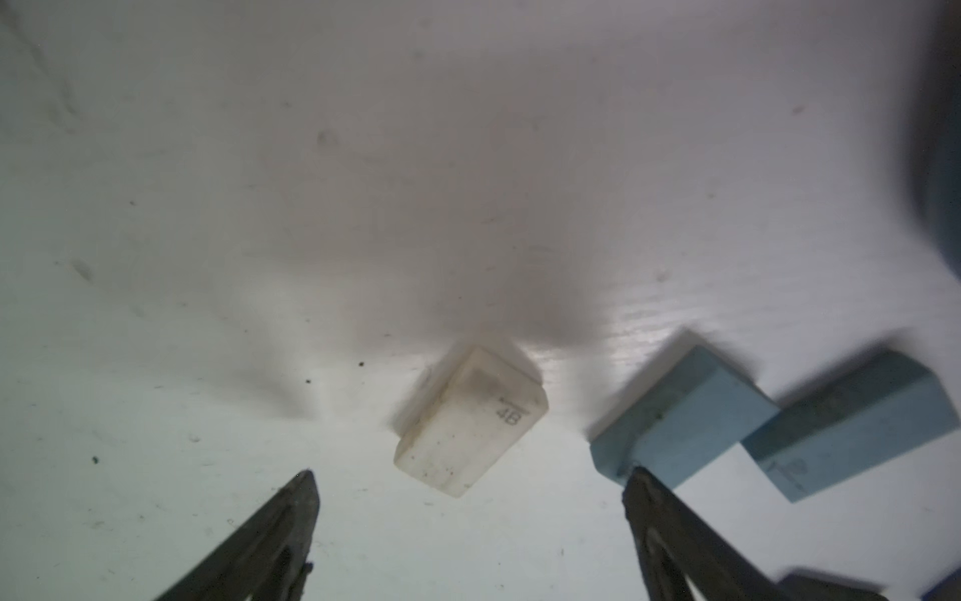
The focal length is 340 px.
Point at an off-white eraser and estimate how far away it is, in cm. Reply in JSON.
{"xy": [488, 405], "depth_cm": 9.1}
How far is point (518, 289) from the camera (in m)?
0.085
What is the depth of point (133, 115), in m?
0.071
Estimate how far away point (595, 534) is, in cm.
12.8
